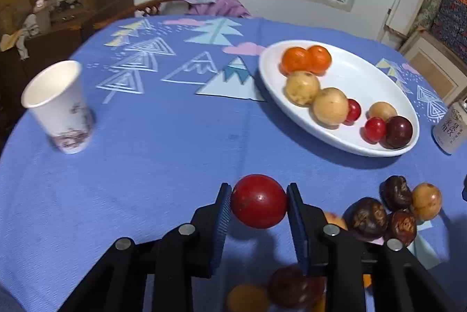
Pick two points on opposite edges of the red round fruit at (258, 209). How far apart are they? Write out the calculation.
True span ~ 3.0 cm
Opposite edges: (258, 174), (258, 229)
Span in pixels = 229 - 174 = 55 px
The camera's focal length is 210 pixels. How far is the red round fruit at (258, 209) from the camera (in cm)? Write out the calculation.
Depth = focal length * true span / span in pixels = 210 * 3.0 / 55 = 11.5 cm
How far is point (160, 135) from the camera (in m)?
0.211
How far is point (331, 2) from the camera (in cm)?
111.0
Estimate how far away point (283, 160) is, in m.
0.216
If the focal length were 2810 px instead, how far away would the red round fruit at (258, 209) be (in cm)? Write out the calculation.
Depth = focal length * true span / span in pixels = 2810 * 3.0 / 55 = 153.3 cm
